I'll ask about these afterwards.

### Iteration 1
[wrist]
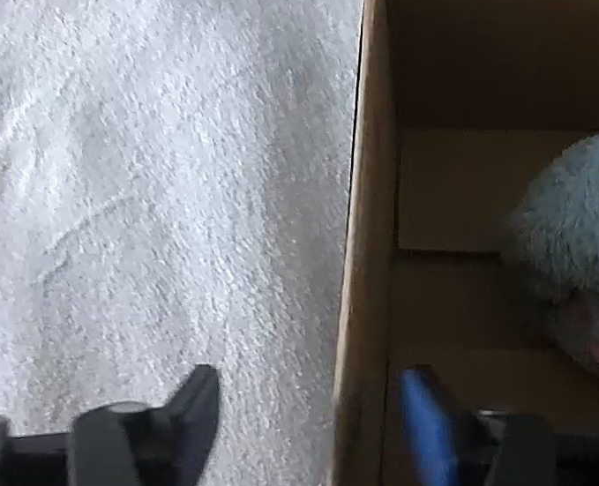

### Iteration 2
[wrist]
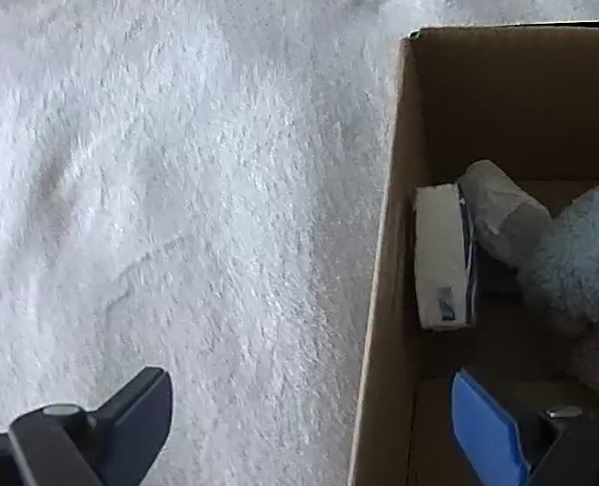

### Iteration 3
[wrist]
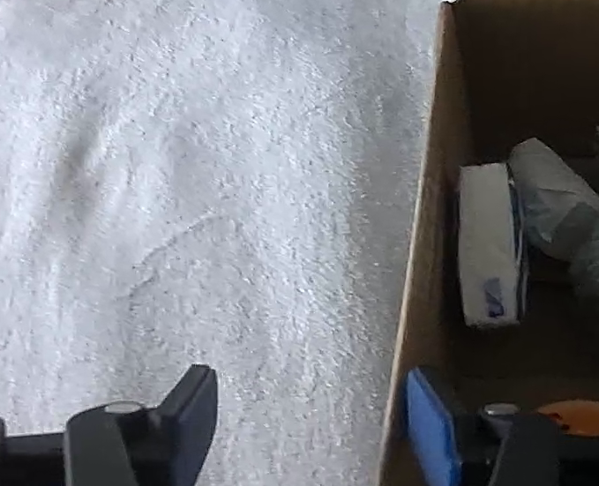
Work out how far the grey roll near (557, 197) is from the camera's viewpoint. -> Around 21.5 cm.
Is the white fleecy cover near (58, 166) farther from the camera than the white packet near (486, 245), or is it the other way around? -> The white fleecy cover.
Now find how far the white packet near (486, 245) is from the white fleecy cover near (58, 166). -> Around 30.2 cm.
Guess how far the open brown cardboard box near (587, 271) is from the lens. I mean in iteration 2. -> Around 20.0 cm.
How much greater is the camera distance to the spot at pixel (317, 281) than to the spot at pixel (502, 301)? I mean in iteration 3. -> Around 10.7 cm.
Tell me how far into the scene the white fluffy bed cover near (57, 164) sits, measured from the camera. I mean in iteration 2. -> Around 41.6 cm.
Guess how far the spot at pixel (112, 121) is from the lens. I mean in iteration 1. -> Around 34.7 cm.
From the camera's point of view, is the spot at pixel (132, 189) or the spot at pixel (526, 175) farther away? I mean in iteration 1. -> The spot at pixel (132, 189).
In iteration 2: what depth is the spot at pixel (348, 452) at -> Around 25.5 cm.
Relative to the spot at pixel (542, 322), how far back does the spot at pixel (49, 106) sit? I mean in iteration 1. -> Around 15.2 cm.
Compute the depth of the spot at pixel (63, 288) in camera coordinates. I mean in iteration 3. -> Around 33.7 cm.
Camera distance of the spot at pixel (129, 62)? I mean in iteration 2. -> Around 46.1 cm.
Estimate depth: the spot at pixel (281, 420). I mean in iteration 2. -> Around 27.2 cm.
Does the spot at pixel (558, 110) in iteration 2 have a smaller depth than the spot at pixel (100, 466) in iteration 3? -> No.
